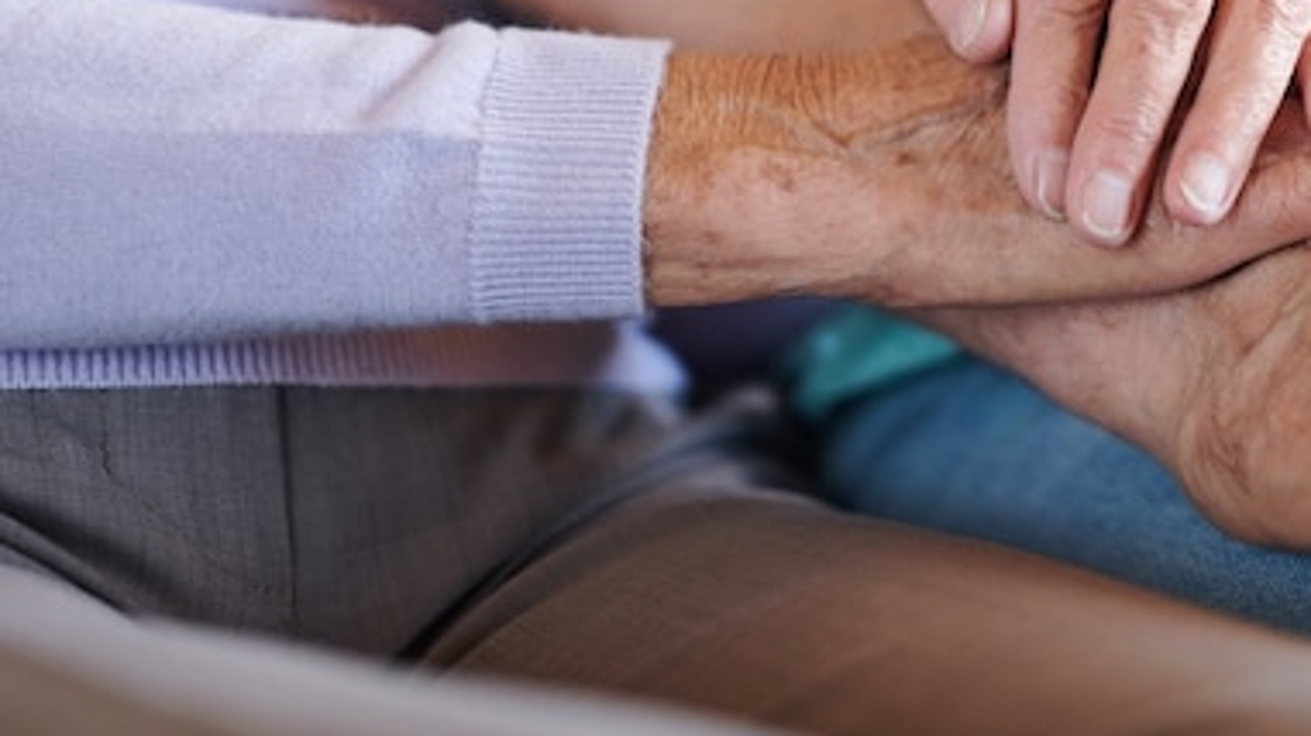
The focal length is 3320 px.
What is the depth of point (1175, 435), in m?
0.81
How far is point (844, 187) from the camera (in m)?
0.82
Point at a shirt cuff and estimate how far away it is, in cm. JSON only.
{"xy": [562, 177], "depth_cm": 80.3}
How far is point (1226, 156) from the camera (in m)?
0.78
